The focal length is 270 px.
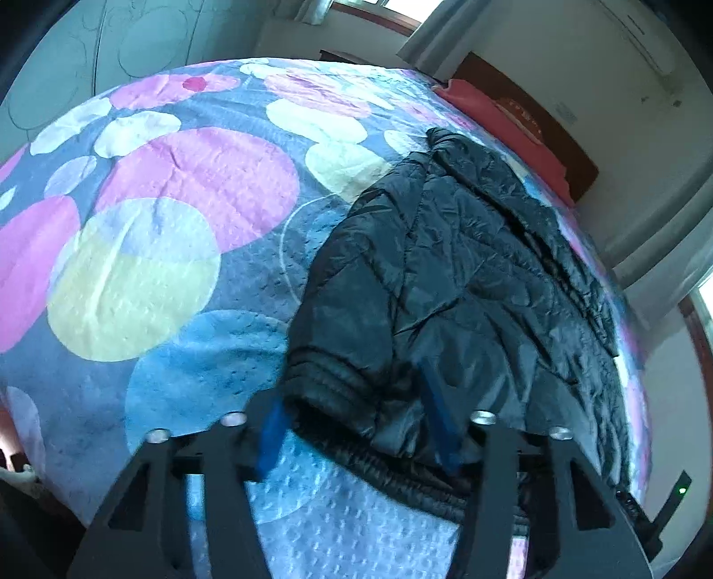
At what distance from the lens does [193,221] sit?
0.129 meters

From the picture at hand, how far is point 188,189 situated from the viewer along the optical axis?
0.138 meters

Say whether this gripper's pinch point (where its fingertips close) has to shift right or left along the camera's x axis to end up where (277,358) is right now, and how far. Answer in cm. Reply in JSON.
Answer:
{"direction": "left", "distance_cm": 3.6}

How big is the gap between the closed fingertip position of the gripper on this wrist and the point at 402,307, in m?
0.037

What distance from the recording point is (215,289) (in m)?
0.118

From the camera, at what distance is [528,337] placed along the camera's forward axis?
173 mm

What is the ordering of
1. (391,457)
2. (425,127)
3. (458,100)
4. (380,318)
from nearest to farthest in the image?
(391,457), (380,318), (425,127), (458,100)

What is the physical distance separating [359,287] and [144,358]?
0.103 m

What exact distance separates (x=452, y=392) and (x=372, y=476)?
53mm

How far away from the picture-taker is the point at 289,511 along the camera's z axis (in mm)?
82

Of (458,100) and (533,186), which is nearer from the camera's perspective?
(533,186)

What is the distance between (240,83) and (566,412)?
18.68 inches

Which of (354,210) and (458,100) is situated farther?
(458,100)

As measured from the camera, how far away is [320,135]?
240mm

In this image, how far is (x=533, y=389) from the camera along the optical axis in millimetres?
140

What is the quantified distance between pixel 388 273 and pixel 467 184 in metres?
0.219

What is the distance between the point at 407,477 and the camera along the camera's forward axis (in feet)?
0.316

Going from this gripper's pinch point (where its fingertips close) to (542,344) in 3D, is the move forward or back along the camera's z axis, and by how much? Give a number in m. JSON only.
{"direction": "forward", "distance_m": 0.041}

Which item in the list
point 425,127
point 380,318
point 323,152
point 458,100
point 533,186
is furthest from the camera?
point 458,100

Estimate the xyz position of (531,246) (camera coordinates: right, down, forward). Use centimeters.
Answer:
(22.4, -6.7, 29.7)

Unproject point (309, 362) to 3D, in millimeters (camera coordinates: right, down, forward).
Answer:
(-18, 24, 97)

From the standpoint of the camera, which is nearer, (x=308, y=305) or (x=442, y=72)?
(x=308, y=305)

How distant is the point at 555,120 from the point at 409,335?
2.057 m

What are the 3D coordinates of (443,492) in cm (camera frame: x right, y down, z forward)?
(3.8, 8.8, 9.5)

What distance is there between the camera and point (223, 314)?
0.114m

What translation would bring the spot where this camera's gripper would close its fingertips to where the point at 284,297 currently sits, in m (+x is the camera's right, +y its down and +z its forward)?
(-0.038, -0.035, 0.003)

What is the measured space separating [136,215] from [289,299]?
0.108 meters
